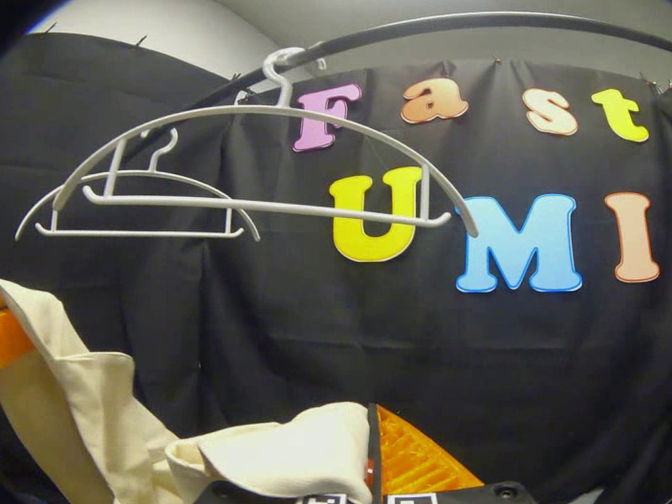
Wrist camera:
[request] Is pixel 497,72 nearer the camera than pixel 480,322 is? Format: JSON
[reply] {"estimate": false}
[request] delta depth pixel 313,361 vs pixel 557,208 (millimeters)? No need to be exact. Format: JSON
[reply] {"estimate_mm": 171}
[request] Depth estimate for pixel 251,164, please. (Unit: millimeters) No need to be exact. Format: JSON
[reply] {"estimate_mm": 1094}
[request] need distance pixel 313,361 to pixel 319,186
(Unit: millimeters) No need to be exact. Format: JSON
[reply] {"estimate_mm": 616}
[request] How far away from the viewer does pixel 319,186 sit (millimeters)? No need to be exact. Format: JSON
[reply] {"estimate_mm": 976}
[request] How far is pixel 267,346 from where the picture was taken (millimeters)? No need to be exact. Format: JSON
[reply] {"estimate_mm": 896}
